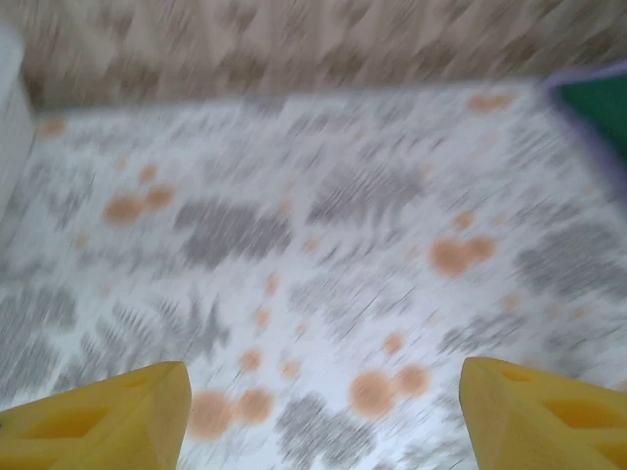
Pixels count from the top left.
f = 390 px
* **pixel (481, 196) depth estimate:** 47.3 cm
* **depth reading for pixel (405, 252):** 42.7 cm
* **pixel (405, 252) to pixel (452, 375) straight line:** 13.4 cm
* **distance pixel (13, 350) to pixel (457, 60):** 65.5 cm
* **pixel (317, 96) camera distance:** 54.0 cm
